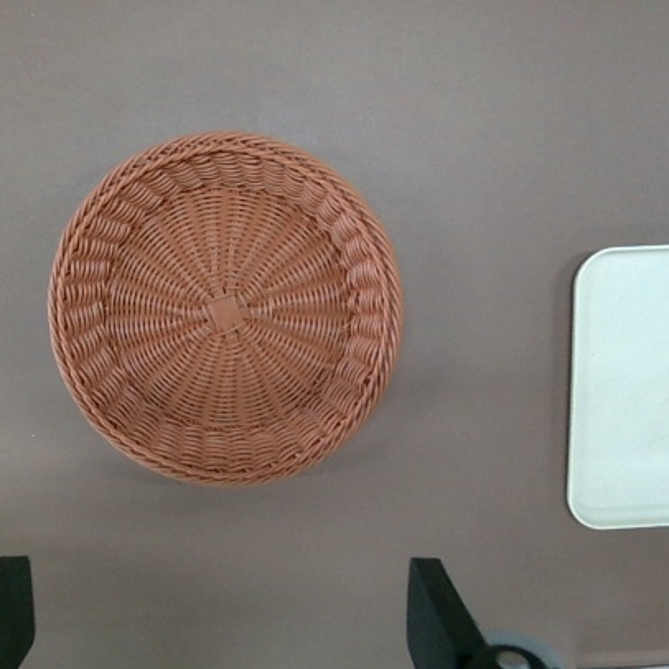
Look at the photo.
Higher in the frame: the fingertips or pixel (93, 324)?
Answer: pixel (93, 324)
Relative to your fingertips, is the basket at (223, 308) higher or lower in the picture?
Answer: higher
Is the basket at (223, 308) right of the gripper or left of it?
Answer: left
